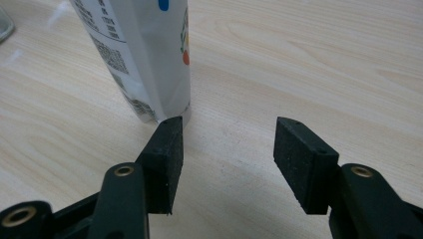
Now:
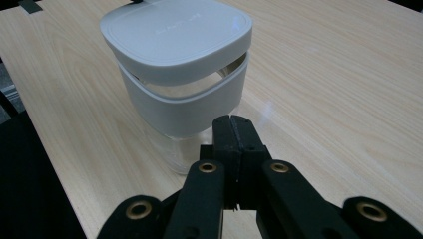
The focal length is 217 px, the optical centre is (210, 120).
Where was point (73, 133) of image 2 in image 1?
out of view
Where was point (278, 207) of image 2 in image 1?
on the gripper
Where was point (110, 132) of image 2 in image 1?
out of view
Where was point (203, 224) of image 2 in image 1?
on the gripper
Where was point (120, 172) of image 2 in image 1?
out of view
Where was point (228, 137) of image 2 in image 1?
on the gripper
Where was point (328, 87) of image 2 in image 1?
out of view
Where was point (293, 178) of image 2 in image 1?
on the gripper
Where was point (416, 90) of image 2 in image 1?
out of view
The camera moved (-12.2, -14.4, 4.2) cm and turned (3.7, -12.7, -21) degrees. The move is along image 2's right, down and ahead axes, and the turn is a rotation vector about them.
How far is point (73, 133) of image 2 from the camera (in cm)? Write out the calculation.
Match in image 1: out of view, so can't triangulate
Depth by eye: about 21.2 cm
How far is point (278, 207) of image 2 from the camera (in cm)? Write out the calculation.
Match in image 1: it moves with the camera, so can't triangulate
Depth by eye: about 5.9 cm
